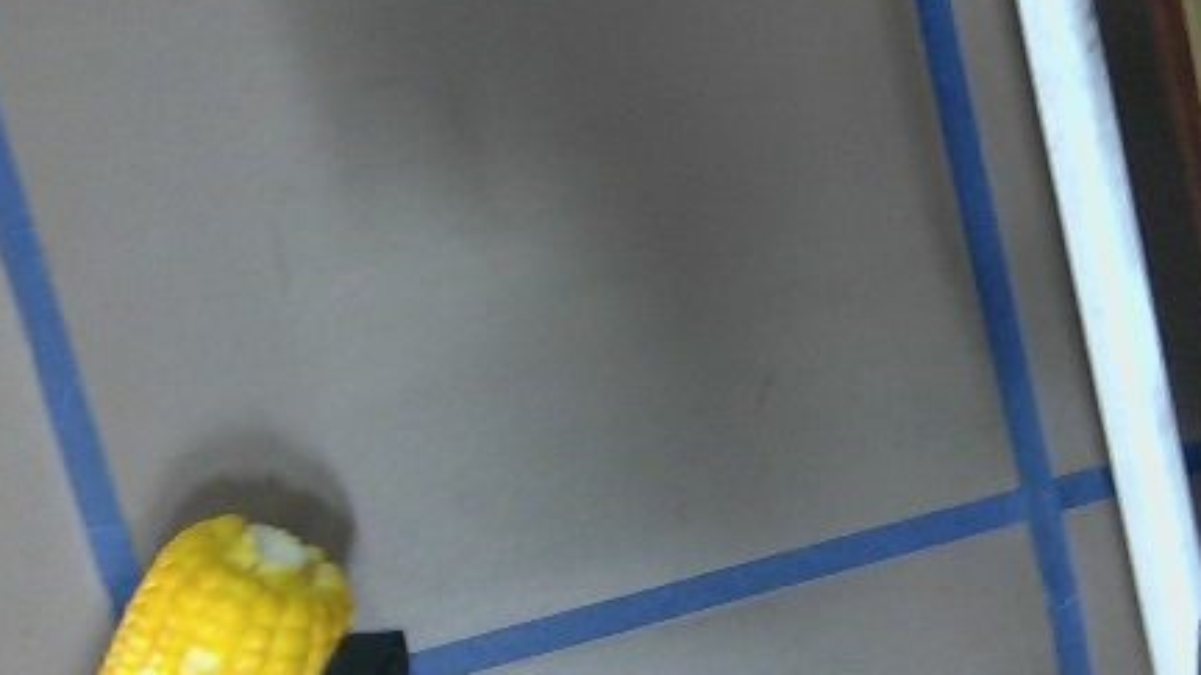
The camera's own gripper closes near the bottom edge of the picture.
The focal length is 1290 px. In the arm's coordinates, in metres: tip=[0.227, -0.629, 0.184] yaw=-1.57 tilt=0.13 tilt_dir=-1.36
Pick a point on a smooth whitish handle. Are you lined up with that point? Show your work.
Smooth whitish handle: pixel (1066, 59)
Spot straight below the gripper: (660, 348)
Gap right in the image ≈ 0.070 m
Gap up in the image ≈ 0.073 m
Image right, in the arm's axes = (cos(yaw), sin(yaw)) = (cos(-1.57), sin(-1.57)) = (0.001, -1.000)
Image up, in the arm's axes = (-sin(yaw), cos(yaw)) = (1.000, 0.001)
Move = gap right * image right + gap up * image up = 0.070 * (0.001, -1.000) + 0.073 * (1.000, 0.001) = (0.073, -0.070) m
New position = tip + move = (0.227, -0.629) + (0.073, -0.070) = (0.300, -0.699) m
Length of the move = sqrt(0.073^2 + (-0.070)^2) = 0.101 m
Lined up (within 0.02 m)? 0.101 >= 0.02, so no
